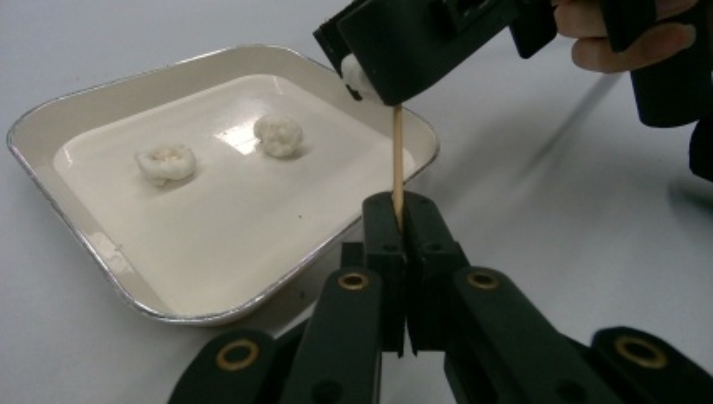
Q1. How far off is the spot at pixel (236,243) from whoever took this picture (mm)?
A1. Roughly 141mm

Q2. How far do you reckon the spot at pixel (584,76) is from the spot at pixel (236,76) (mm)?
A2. Roughly 267mm

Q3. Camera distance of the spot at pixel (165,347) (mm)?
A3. Roughly 113mm

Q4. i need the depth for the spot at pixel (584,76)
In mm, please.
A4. Roughly 290mm

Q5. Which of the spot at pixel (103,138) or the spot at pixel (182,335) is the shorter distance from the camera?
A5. The spot at pixel (182,335)

